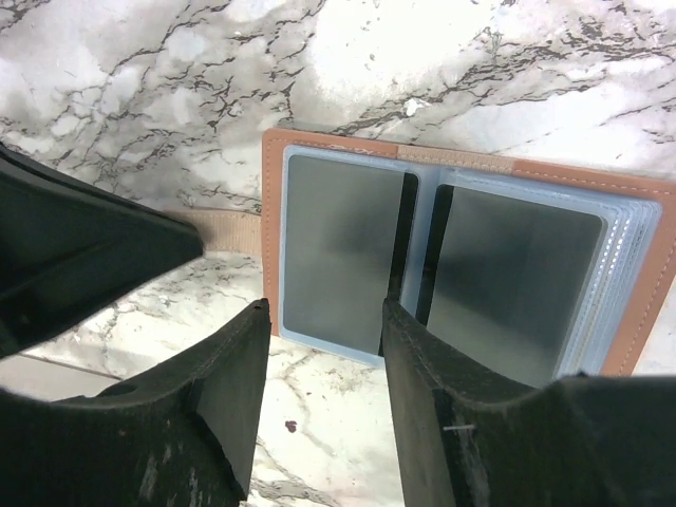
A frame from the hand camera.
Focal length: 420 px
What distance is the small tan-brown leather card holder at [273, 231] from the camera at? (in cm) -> roughly 19.4 centimetres
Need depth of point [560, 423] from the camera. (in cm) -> roughly 3.5 centimetres
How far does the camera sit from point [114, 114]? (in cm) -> roughly 21.0 centimetres
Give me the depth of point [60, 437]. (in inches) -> roughly 1.8 inches
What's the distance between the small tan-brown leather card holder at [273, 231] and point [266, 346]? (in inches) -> roughly 2.6 inches
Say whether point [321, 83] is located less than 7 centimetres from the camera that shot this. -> no
